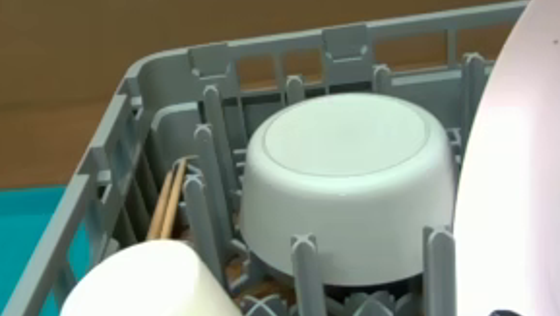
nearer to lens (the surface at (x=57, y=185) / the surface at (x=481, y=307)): The surface at (x=481, y=307)
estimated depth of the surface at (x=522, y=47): 28.4 centimetres
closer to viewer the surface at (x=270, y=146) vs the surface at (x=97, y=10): The surface at (x=270, y=146)
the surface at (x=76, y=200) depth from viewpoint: 29.1 centimetres
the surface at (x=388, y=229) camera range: 29.2 centimetres
